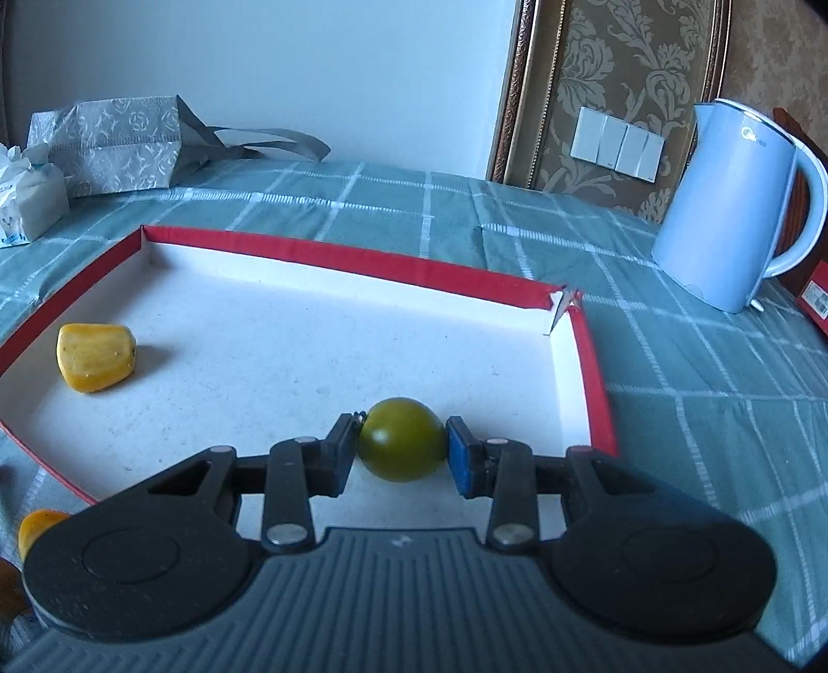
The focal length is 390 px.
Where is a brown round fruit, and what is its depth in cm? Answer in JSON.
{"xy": [403, 442], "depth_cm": 12.4}
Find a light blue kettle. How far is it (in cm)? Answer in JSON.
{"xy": [717, 239], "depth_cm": 31.0}
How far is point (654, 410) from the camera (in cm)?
20.4
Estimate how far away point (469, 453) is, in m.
0.10
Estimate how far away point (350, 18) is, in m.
0.47
